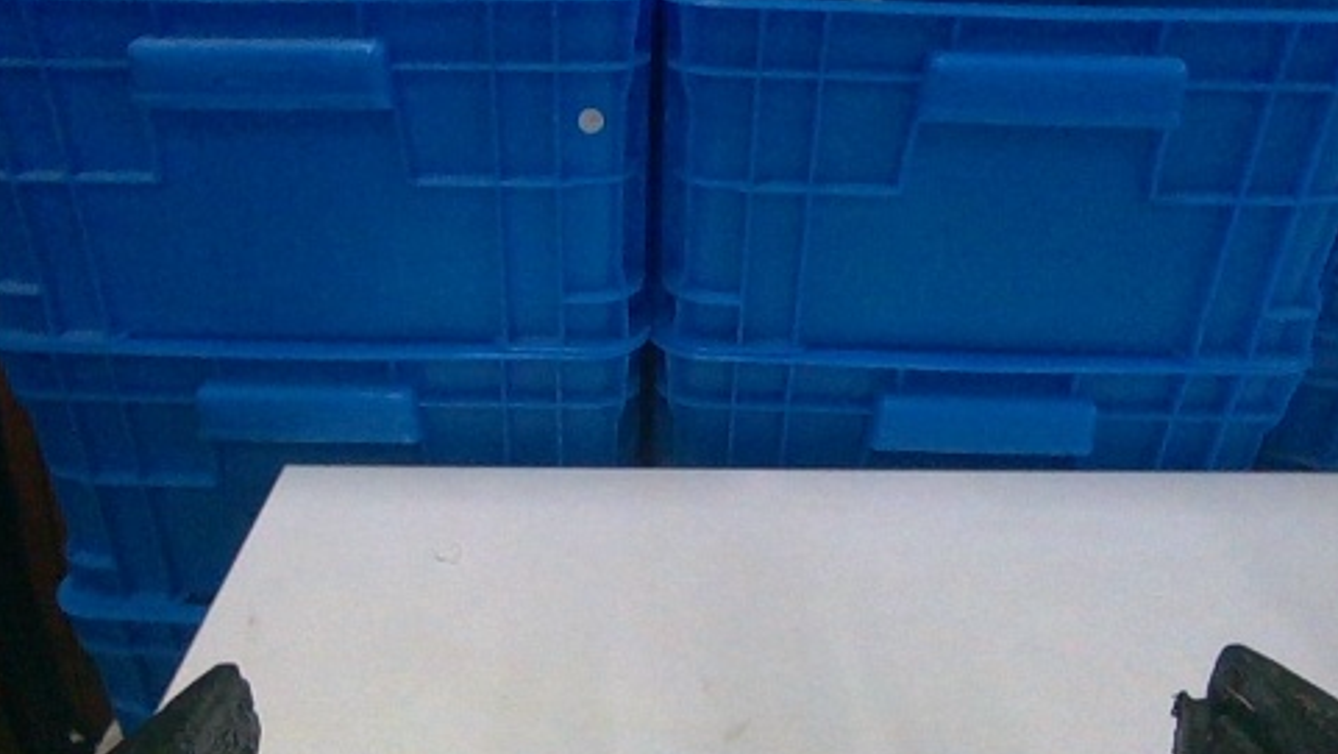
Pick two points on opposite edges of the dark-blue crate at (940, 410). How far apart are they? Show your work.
True span ~ 29.9 cm
Endpoints: (660, 399), (1272, 424)
Span in the image = sqrt((1272 - 660)**2 + (424 - 399)**2) = 613 px
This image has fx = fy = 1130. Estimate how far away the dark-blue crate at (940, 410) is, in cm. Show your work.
Distance from the camera = focal length * true span / span in the image = 1130 * 29.9 / 613 = 55.1 cm
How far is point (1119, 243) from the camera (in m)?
0.500
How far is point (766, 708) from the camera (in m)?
0.405
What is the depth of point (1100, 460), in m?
0.556
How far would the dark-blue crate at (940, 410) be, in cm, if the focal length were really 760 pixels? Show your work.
Distance from the camera = focal length * true span / span in the image = 760 * 29.9 / 613 = 37.1 cm
